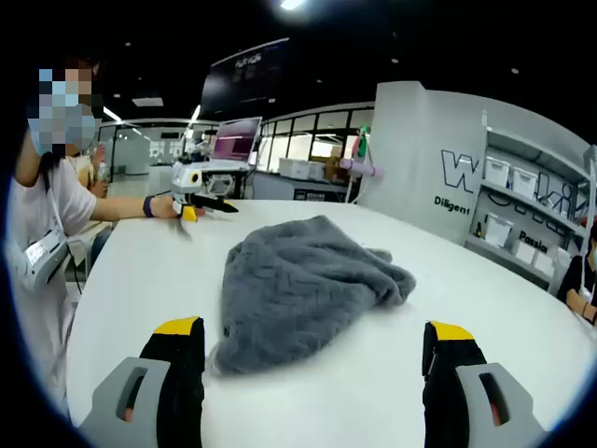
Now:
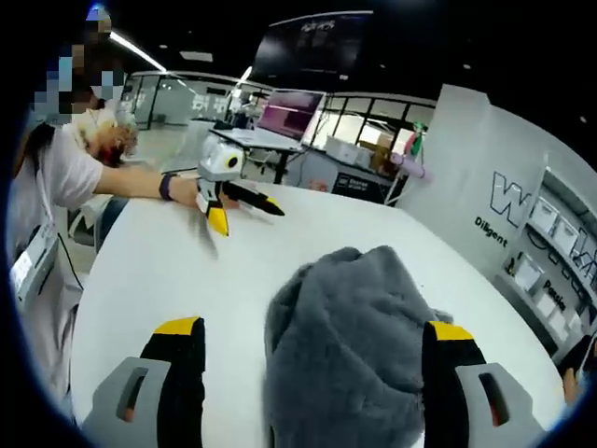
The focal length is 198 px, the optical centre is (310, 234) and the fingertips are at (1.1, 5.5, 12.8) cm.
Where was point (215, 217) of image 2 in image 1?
[187, 213]
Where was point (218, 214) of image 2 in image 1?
[189, 210]
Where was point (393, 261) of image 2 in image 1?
[325, 222]
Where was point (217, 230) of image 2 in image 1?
[190, 219]
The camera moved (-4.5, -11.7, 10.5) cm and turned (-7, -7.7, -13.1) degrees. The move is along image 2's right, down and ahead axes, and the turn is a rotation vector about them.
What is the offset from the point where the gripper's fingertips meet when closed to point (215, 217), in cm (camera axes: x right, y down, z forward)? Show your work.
Match in image 1: (187, 213)
Lens distortion: too large to triangulate
Depth: about 26.5 cm
Right of the camera: about -14.1 cm
Down from the camera: about -2.4 cm
Offset = (right, down, depth) - fingertips = (-14.1, -2.4, 26.5) - (1.1, 5.5, 12.8) = (-15.2, -7.9, 13.7) cm
Would closing now pinch that exact spot? no
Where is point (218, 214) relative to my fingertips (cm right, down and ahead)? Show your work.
Match in image 1: (189, 210)
Lens distortion: too large to triangulate
Depth: about 26.8 cm
Right of the camera: about -13.6 cm
Down from the camera: about -3.0 cm
Offset = (right, down, depth) - fingertips = (-13.6, -3.0, 26.8) - (1.1, 5.5, 12.8) = (-14.7, -8.5, 14.0) cm
Would closing now pinch that exact spot? no
